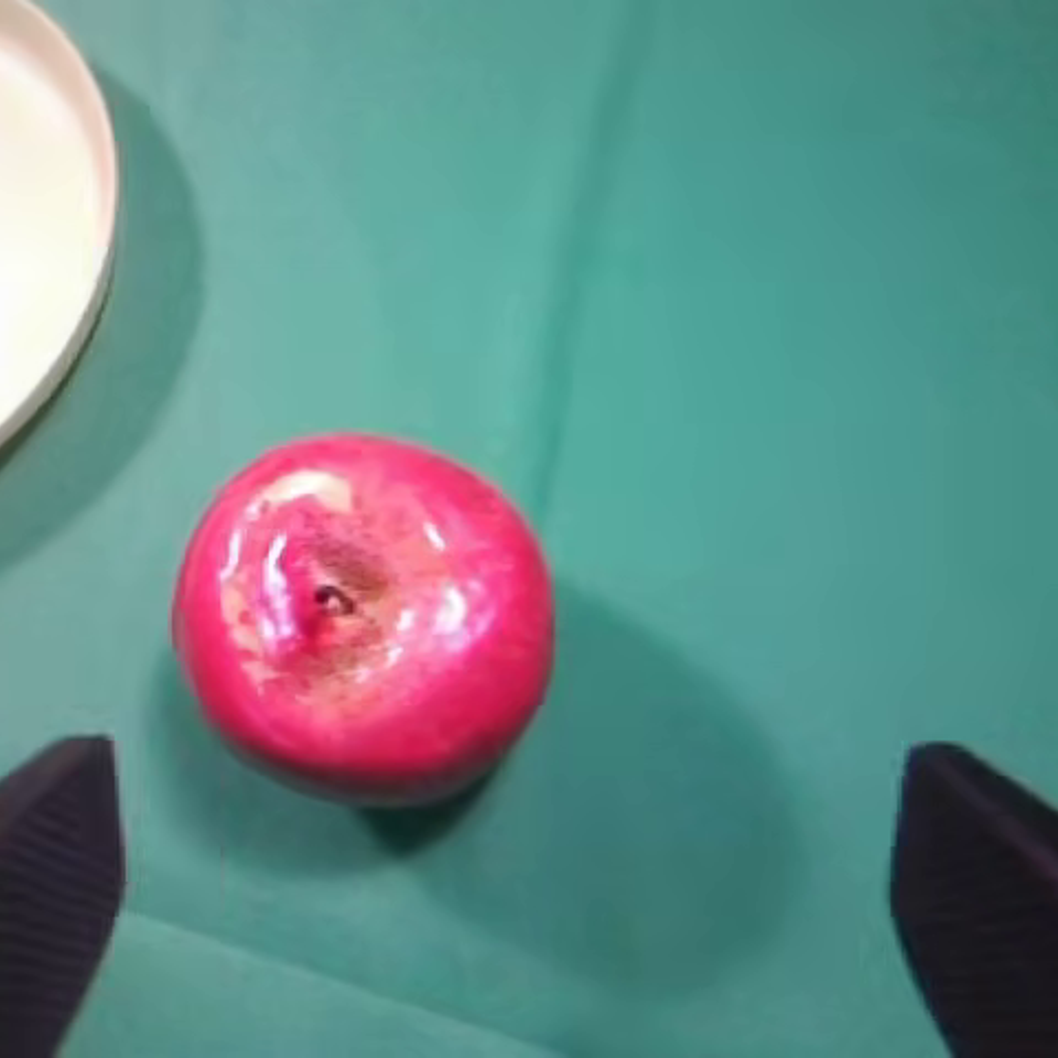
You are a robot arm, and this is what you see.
**Question:** Which half of the photo should I crop off to remove the apple seen at (366, 616), right or left?
(A) right (B) left
**Answer:** (B) left

**Question:** Would shoving the apple seen at (366, 616) leftward bring it closer to the middle of the picture?
(A) no (B) yes
**Answer:** (A) no

